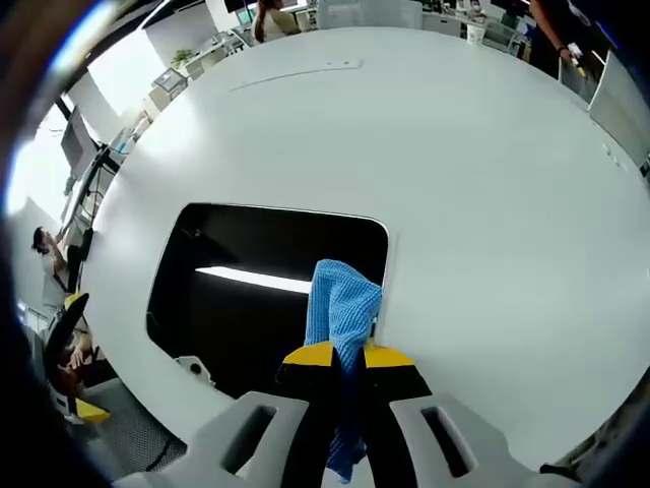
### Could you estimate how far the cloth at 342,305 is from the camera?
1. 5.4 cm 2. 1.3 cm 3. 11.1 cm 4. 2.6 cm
3

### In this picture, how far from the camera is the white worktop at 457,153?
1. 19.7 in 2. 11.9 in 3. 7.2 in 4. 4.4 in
3

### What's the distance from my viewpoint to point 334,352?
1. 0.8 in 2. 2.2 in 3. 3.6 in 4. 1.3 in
3

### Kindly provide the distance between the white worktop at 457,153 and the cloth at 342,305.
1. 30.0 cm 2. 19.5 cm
2

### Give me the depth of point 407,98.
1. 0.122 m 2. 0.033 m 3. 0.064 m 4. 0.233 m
4

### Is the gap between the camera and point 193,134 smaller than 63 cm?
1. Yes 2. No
1

